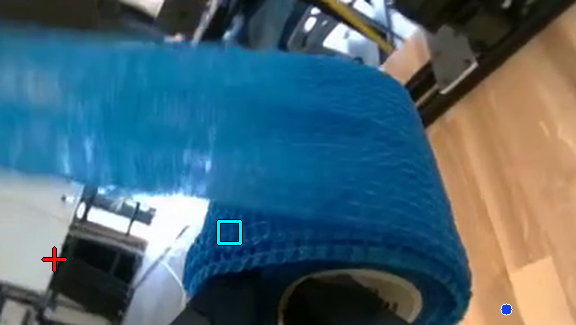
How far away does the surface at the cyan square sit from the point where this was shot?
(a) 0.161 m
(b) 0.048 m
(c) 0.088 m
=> c
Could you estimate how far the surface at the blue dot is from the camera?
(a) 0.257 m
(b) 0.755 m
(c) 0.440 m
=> c
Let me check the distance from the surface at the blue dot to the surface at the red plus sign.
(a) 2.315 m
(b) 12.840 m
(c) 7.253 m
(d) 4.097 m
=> d
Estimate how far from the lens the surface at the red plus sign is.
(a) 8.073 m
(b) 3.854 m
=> b
